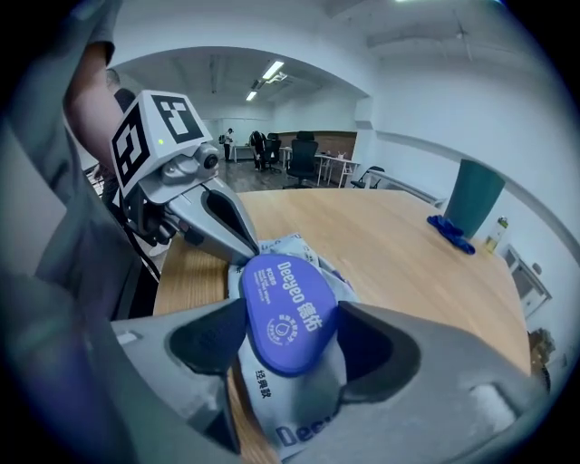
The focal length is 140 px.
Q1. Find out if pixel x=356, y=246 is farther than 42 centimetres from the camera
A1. no

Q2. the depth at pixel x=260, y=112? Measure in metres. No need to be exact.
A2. 4.46 metres or so.

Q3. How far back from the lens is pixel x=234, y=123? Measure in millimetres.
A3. Depth: 4313 millimetres.

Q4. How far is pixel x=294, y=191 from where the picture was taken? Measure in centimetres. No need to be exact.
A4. Looks like 42 centimetres.

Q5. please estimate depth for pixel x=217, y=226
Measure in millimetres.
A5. Its depth is about 125 millimetres.

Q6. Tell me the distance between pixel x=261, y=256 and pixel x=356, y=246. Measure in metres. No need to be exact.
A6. I'd say 0.17 metres.

